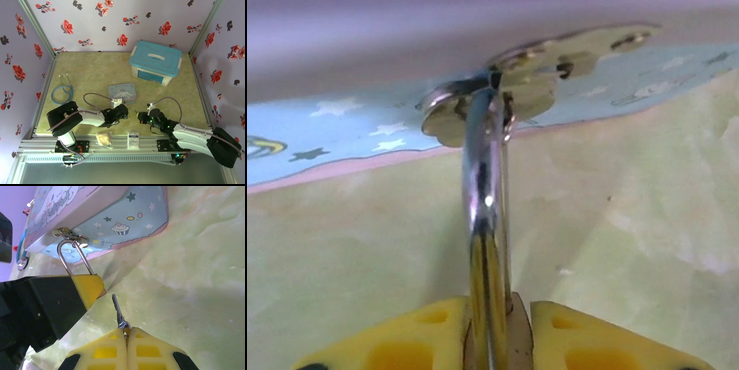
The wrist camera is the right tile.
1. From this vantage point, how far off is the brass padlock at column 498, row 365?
Its depth is about 6.9cm.
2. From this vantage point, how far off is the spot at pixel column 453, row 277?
Its depth is about 10.5cm.
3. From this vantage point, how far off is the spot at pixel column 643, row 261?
Its depth is about 12.9cm.
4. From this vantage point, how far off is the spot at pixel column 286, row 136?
Its depth is about 6.3cm.
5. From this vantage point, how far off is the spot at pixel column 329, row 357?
Its depth is about 6.8cm.
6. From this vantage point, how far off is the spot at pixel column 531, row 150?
Its depth is about 12.0cm.
